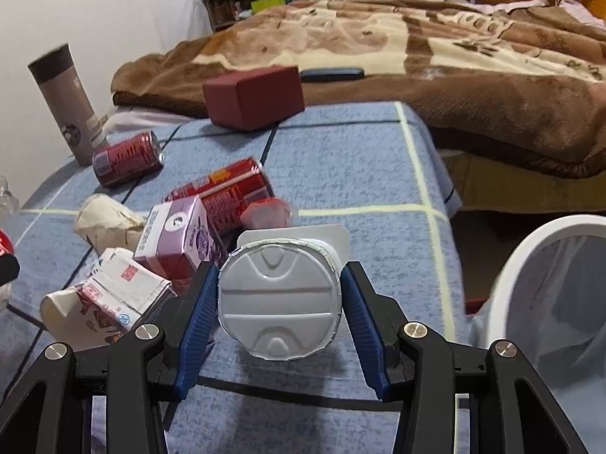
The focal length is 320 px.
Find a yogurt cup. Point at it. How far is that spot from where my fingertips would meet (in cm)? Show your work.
Where the fingertips would meet: pixel (278, 280), depth ≈ 12.9 cm
Yogurt cup: pixel (281, 299), depth ≈ 10.4 cm
Forward = object depth − fingertip depth = 10.4 − 12.9 = -2.5 cm
Right of the fingertips ≈ 0.1 cm
Down from the fingertips ≈ 0.0 cm
Distance = √(forward² + right² + down²) = √((-2.5)² + 0.1² + 0.0²) = 2.5 cm
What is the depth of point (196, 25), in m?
2.023
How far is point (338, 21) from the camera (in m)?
1.058
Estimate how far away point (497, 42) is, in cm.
72.0
